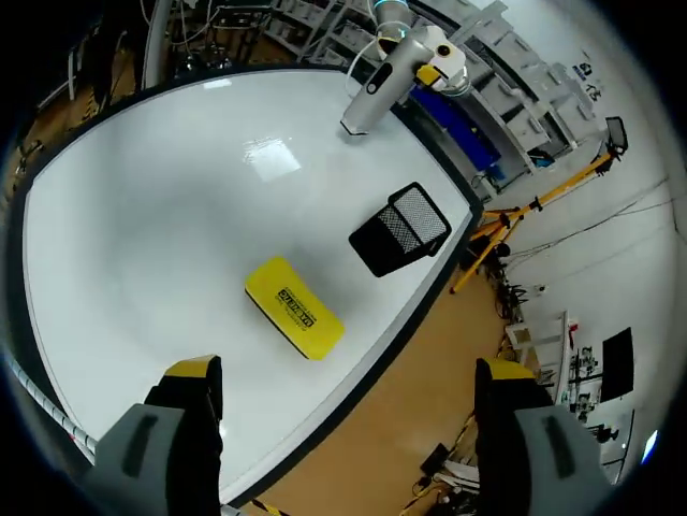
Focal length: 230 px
1. So how long's the yellow eraser @ column 275, row 287? Use meters. No need to be exact. Just the number.
0.11
2. How far off is the yellow eraser @ column 275, row 287 from whoever took this picture? Use meters. No need to be exact. Just the number.
0.21
